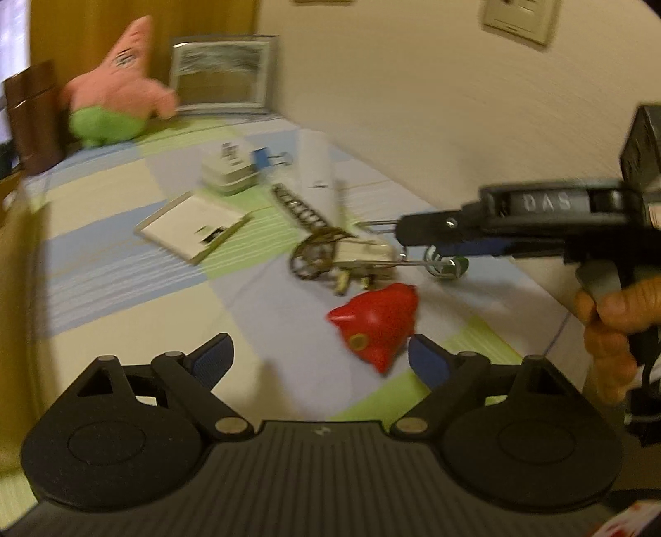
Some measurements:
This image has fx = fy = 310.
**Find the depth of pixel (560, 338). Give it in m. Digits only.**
0.233

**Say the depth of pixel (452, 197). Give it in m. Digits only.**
0.355

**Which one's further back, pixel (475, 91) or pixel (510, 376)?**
pixel (475, 91)

